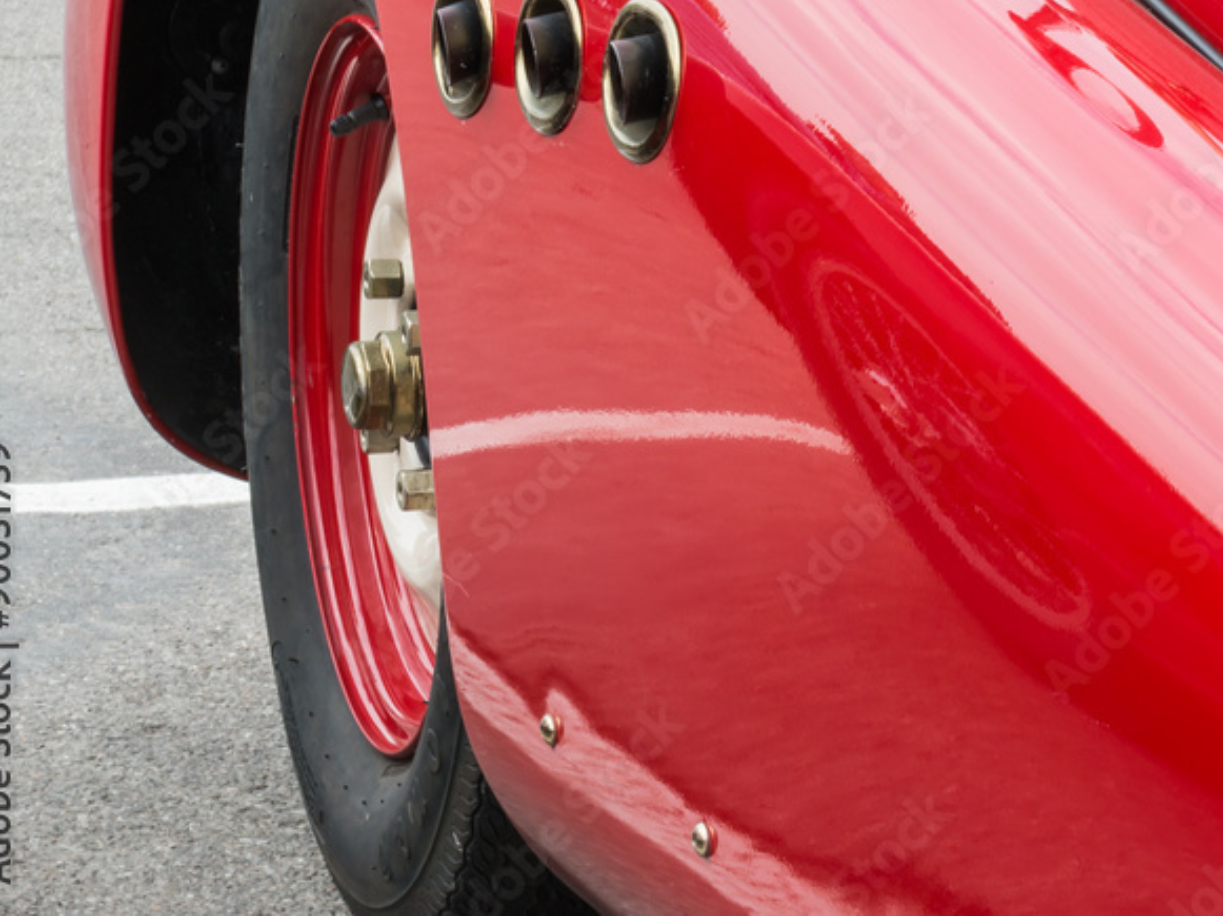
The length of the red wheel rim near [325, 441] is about 0.41 metres.
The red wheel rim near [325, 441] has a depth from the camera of 1.99 metres.
